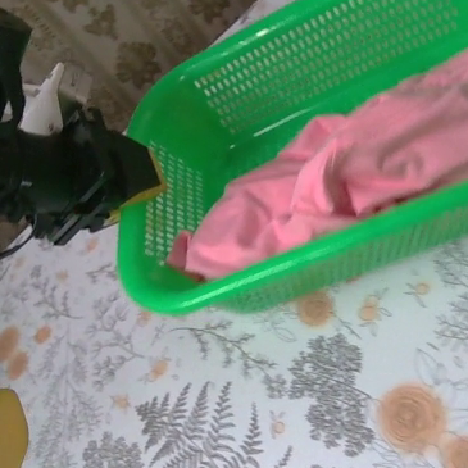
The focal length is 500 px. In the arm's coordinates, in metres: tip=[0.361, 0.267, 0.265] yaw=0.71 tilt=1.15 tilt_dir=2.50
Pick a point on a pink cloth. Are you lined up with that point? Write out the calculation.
Pink cloth: pixel (459, 119)
Where the gripper would land if it went straight down: below the picture
Error right in the picture ≈ 0.061 m
Error up in the picture ≈ 0.227 m
Picture right, in the arm's axes = (cos(yaw), sin(yaw)) = (cos(0.71), sin(0.71)) = (0.758, 0.652)
Picture up, in the arm's axes = (-sin(yaw), cos(yaw)) = (-0.652, 0.758)
Move = error right × picture right + error up × picture up = 0.061 × (0.758, 0.652) + 0.227 × (-0.652, 0.758) = (-0.102, 0.212) m
Target = tip + move = (0.361, 0.267) + (-0.102, 0.212) = (0.259, 0.479) m
Length of the move = √((-0.102)² + 0.212²) = 0.235 m
Lined up (within 0.02 m)? 0.235 ≥ 0.02, so no
